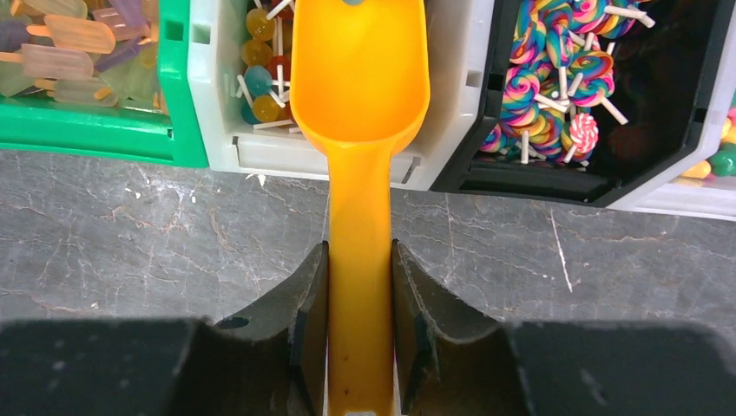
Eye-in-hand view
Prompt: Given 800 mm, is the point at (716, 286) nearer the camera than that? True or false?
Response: true

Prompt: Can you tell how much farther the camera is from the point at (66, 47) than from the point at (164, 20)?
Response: Close to 44 mm.

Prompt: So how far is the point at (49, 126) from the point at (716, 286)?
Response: I'd say 467 mm.

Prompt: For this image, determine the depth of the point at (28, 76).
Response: Maybe 181 mm.

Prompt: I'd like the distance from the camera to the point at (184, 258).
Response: Estimated at 231 mm.

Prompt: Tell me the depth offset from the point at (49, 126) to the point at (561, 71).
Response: Close to 41 mm.

